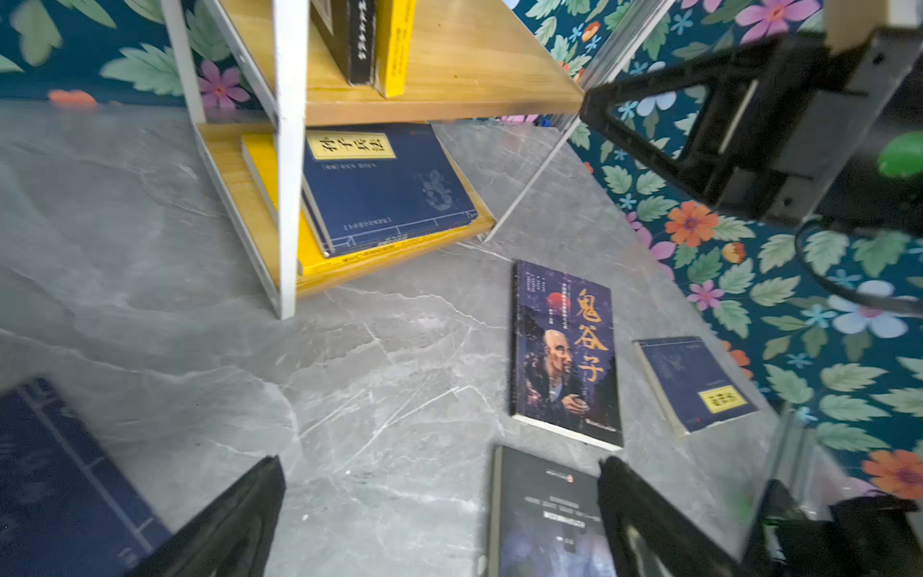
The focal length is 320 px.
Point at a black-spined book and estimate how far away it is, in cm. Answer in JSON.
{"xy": [565, 391], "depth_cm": 38.0}
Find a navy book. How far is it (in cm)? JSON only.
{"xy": [78, 523], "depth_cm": 18.8}
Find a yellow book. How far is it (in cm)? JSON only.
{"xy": [402, 29], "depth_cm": 14.5}
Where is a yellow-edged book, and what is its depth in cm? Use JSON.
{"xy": [325, 273], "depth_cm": 29.6}
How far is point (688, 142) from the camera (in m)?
0.16
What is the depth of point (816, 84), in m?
0.12
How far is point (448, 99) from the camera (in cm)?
19.7
